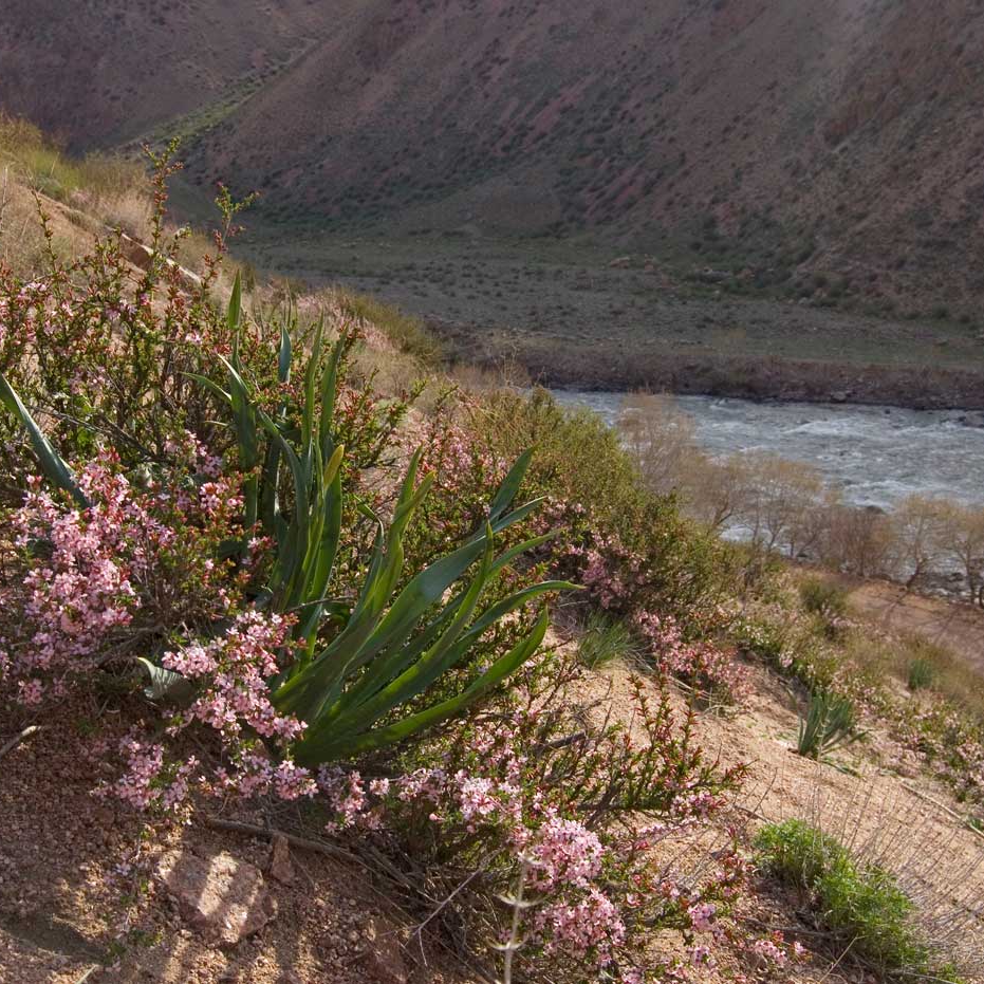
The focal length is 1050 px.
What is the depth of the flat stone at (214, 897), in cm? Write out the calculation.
Edges: (157, 881), (265, 881)
True size: about 24.7 cm
Size in pixels = 265 - 157 = 108 px
Depth = focal length * true size / size in pixels = 1050 * 24.7 / 108 = 240.1 cm
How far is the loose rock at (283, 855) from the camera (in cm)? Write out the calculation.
Edges: (279, 832), (290, 886)
True size: about 13.6 cm
Size in pixels = sqrt((290 - 279)^2 + (886 - 832)^2) = 55 px
Depth = focal length * true size / size in pixels = 1050 * 13.6 / 55 = 259.6 cm
